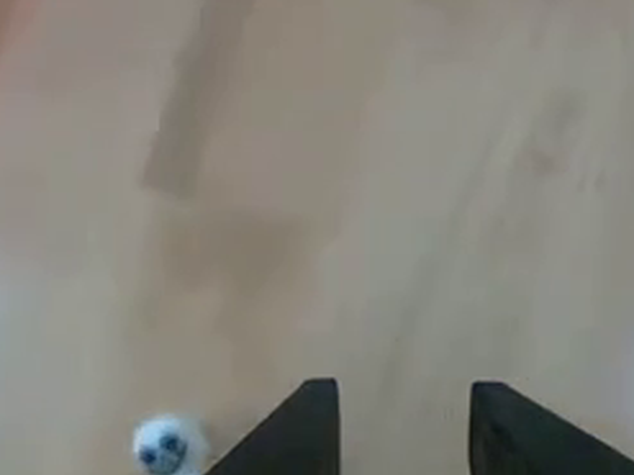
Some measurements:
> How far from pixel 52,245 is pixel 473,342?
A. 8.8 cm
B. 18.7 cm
A. 8.8 cm
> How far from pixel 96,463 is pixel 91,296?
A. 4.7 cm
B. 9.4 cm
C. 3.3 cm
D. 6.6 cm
C. 3.3 cm
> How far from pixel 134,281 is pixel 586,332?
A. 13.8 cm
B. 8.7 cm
B. 8.7 cm
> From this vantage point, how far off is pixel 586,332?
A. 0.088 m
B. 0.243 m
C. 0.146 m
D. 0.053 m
C. 0.146 m
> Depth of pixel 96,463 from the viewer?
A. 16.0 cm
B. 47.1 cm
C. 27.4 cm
A. 16.0 cm
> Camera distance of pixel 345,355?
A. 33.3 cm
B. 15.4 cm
B. 15.4 cm
